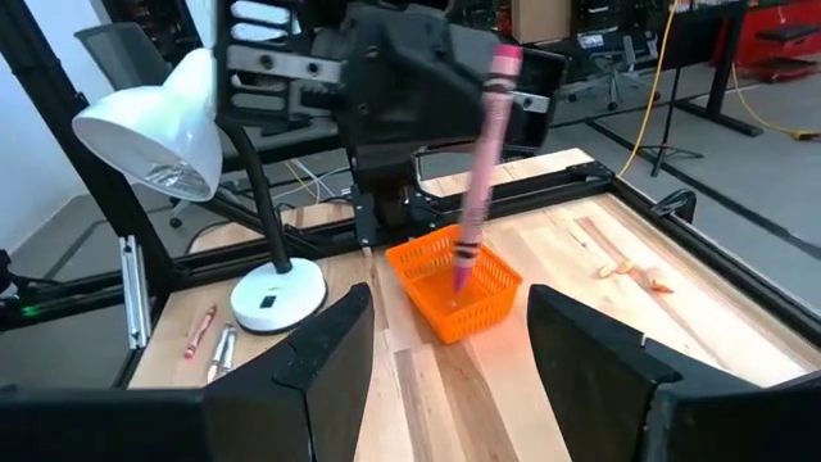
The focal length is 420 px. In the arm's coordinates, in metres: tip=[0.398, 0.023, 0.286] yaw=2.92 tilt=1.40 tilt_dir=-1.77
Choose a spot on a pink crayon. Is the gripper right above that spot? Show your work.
Pink crayon: pixel (506, 64)
Going straight down, the gripper lands: below the picture
Offset right in the picture ≈ 0.029 m
Offset up in the picture ≈ 0.083 m
Picture right, in the arm's axes = (cos(yaw), sin(yaw)) = (cos(2.92), sin(2.92)) = (-0.976, 0.220)
Picture up, in the arm's axes = (-sin(yaw), cos(yaw)) = (-0.220, -0.976)
Move = offset right × picture right + offset up × picture up = 0.029 × (-0.976, 0.220) + 0.083 × (-0.220, -0.976) = (-0.047, -0.075) m
Target = tip + move = (0.398, 0.023) + (-0.047, -0.075) = (0.351, -0.052) m
Length of the move = √((-0.047)² + (-0.075)²) = 0.089 m
Lined up (within 0.02 m)? 0.089 ≥ 0.02, so no
